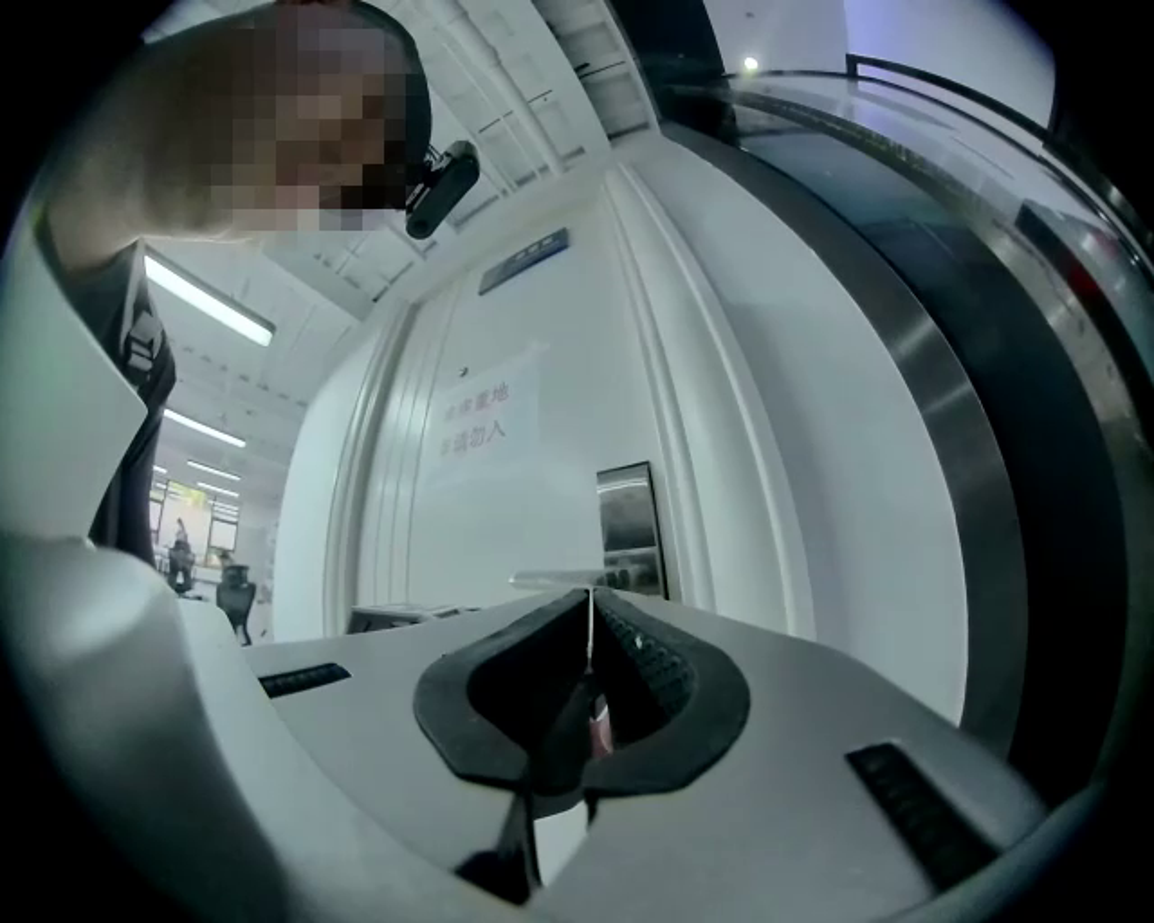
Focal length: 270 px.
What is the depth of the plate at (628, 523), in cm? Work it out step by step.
Physical size ≈ 6.4 cm
Edges: (601, 529), (659, 529)
Size in pixels = 659 − 601 = 58 px
Distance = focal length × physical size / size in pixels = 270 × 6.4 / 58 = 29.8 cm
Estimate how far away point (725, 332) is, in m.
0.26
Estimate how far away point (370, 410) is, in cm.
66.0
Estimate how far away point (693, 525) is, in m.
0.24
